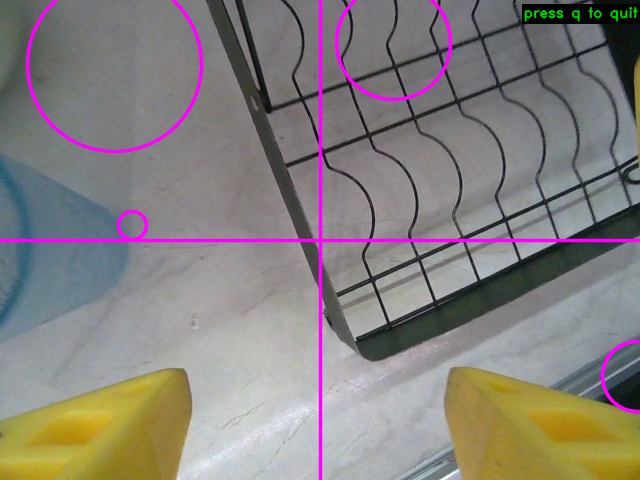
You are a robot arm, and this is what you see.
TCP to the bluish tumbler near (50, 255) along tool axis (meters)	0.151
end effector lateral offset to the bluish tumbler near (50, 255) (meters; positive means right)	-0.168
